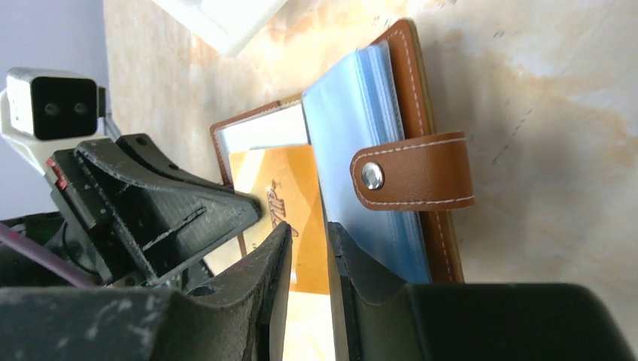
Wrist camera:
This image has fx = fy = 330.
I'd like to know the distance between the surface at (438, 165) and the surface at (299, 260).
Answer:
11 cm
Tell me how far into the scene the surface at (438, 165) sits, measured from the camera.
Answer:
9 cm
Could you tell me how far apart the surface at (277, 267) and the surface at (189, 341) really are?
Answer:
6 cm
